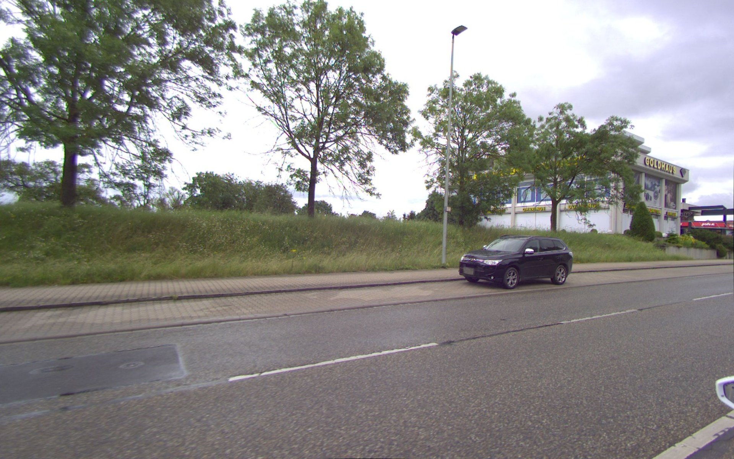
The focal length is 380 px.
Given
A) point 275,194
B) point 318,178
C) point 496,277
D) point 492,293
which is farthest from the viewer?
point 275,194

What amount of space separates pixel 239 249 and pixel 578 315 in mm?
12295

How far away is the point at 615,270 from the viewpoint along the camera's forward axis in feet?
58.8

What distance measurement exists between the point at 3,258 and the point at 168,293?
6.68m

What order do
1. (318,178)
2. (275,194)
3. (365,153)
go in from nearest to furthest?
(365,153) → (318,178) → (275,194)

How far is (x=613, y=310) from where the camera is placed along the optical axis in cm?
823

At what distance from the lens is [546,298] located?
9932 mm

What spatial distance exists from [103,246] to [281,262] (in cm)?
613

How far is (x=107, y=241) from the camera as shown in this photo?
13.5m

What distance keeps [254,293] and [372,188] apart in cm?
1105

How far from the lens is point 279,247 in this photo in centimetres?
1648

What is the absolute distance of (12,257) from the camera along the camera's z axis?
37.8 ft

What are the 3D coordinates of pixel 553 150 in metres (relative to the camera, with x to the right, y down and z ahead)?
(13.99, -5.97, 28.61)

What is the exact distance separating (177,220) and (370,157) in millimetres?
8657

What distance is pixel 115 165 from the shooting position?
501 inches

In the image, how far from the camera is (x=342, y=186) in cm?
2124

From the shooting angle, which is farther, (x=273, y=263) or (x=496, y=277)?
(x=273, y=263)

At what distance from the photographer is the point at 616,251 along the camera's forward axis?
25.7m

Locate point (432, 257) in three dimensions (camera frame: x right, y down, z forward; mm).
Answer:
(2893, 1123, 17350)

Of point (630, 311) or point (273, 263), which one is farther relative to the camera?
point (273, 263)

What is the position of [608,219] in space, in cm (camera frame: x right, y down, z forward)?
(2559, -133, 4044)

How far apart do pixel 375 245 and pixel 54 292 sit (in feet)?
41.8

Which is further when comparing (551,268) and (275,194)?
(275,194)
